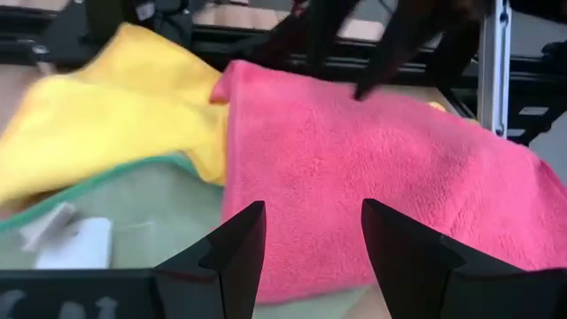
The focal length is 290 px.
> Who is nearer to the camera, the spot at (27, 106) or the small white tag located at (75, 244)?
small white tag located at (75, 244)
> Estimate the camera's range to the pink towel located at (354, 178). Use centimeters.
20.5
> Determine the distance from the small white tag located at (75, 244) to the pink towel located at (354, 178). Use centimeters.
17.1
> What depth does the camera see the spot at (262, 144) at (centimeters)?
20.9
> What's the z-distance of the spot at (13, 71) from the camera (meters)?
0.256
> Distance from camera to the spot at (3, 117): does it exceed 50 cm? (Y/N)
N
